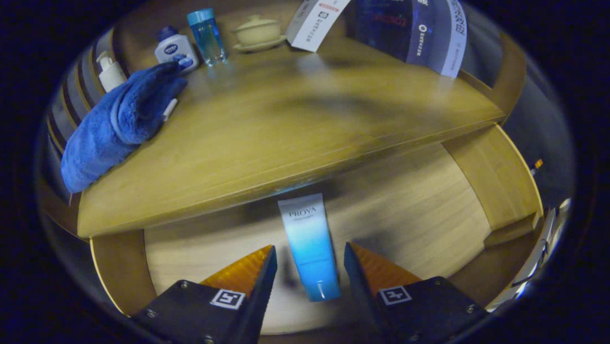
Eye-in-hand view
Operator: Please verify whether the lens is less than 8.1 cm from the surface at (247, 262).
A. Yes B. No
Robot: B. No
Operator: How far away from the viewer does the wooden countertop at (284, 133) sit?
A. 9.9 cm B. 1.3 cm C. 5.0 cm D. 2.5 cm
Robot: A. 9.9 cm
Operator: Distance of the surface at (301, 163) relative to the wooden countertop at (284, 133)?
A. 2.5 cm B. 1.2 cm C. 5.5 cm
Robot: A. 2.5 cm
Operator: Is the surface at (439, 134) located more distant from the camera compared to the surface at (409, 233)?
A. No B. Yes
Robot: A. No
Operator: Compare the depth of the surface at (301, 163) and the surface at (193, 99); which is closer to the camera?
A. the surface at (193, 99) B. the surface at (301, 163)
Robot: B. the surface at (301, 163)
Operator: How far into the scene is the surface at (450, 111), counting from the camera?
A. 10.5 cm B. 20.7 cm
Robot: A. 10.5 cm
